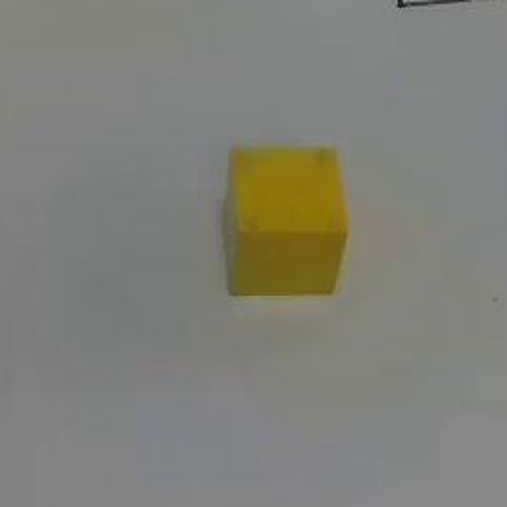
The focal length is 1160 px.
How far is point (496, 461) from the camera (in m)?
0.407
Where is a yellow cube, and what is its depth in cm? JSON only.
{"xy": [287, 221], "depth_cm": 41.2}
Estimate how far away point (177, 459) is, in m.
0.399
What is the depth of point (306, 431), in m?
0.409
